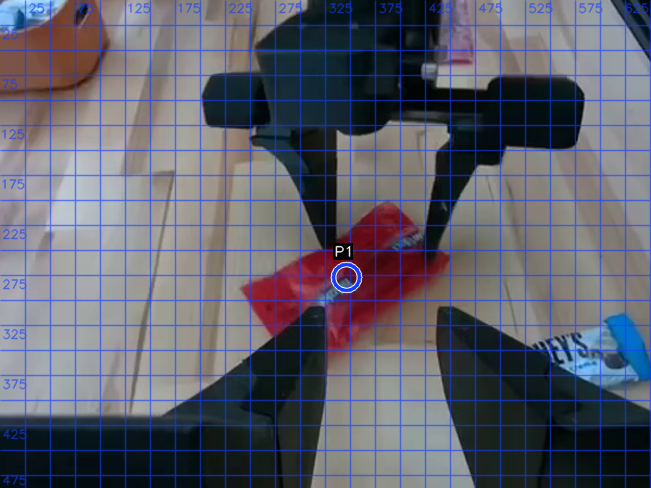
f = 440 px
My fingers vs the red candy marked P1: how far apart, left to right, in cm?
Looks like 0.9 cm left.

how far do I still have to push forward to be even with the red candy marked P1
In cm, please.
It's 13.6 cm.

